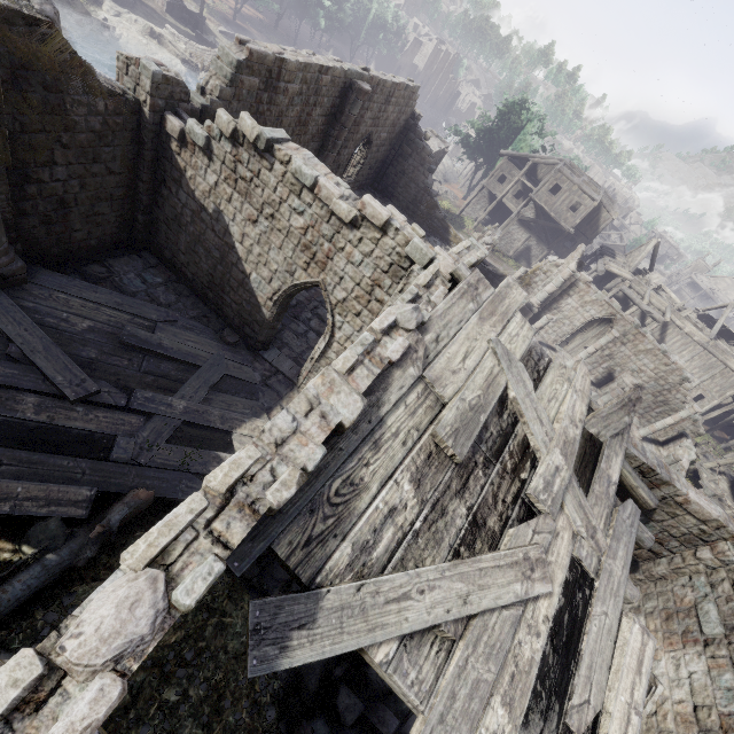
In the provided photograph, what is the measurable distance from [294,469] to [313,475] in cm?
81

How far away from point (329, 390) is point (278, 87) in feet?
45.0

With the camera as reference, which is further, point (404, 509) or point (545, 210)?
point (545, 210)

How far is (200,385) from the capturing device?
11.0m

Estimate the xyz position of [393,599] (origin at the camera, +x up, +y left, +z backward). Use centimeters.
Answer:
(-285, -33, -451)

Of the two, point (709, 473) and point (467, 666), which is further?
point (709, 473)

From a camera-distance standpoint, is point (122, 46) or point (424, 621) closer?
point (424, 621)

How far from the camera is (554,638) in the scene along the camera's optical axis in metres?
5.68

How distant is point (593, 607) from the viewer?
6246 millimetres

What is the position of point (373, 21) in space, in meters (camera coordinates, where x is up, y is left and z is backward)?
(65.19, -1.19, -69.19)

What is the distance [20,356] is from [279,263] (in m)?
6.66

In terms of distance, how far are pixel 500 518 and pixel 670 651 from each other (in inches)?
269

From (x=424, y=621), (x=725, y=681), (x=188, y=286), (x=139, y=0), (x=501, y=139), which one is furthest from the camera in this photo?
(x=501, y=139)

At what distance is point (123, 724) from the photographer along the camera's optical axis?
21.5ft

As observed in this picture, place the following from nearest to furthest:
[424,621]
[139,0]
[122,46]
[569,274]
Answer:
[424,621] < [569,274] < [122,46] < [139,0]

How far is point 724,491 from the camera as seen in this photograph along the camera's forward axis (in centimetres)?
2472

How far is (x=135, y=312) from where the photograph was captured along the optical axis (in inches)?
448

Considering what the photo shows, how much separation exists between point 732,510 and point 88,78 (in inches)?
1362

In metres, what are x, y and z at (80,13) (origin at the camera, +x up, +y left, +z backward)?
(28.00, 22.65, -29.05)

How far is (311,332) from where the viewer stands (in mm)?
15344

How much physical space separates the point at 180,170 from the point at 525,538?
12.8m

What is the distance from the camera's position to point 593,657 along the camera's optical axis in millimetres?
5867

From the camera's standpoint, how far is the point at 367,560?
4691mm
